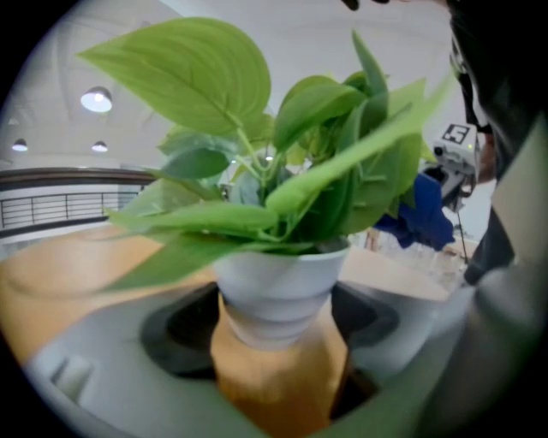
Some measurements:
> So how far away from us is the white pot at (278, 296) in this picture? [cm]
about 6.8 cm
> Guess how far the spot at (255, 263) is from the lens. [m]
about 0.064 m
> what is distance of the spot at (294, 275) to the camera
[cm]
about 6.5 cm
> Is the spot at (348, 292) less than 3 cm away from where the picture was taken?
no
